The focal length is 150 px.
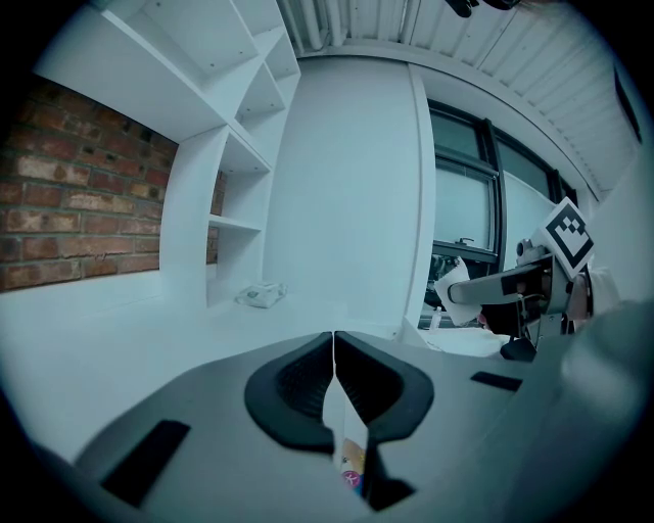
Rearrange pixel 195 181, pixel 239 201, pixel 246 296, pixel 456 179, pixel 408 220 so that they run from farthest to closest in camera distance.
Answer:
pixel 456 179, pixel 408 220, pixel 239 201, pixel 246 296, pixel 195 181

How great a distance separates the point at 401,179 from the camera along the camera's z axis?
78.1cm

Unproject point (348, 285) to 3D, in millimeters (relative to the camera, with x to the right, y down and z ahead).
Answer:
(108, 146, 831)

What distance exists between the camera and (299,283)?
84.6 cm

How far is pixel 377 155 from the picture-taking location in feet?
2.54

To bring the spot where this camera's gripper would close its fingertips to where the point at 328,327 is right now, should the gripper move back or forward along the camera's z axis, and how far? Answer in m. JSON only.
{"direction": "forward", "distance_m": 0.265}

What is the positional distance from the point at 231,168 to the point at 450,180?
1.56 m

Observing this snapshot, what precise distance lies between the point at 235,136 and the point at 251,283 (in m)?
0.51

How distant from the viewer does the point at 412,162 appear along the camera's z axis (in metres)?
0.77

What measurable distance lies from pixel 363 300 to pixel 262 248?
58.9cm

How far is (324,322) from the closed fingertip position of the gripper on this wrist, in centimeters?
31.3

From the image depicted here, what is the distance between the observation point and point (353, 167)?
786 millimetres

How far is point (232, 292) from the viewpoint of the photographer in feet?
1.58

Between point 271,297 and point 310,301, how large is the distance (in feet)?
0.49

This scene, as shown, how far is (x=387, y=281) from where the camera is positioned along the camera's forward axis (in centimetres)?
82.2

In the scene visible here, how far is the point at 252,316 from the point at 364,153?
3.119 ft

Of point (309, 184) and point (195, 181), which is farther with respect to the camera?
point (309, 184)

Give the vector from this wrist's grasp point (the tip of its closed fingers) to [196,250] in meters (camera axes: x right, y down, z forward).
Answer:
(-0.326, -0.073, 0.194)

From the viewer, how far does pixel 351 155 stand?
782 mm

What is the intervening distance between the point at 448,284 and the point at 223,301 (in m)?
0.53

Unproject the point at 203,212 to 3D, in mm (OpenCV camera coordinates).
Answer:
(-295, -108, 297)

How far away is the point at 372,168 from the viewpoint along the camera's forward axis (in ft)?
2.56

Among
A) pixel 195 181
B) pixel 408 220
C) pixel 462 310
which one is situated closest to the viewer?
pixel 462 310

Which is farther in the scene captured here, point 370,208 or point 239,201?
point 370,208

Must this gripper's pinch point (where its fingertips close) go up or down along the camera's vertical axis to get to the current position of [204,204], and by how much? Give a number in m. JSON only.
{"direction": "up", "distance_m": 0.181}

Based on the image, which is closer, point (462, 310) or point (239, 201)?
point (462, 310)

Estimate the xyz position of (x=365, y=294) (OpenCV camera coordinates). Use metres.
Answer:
(0.200, 0.199, 0.831)
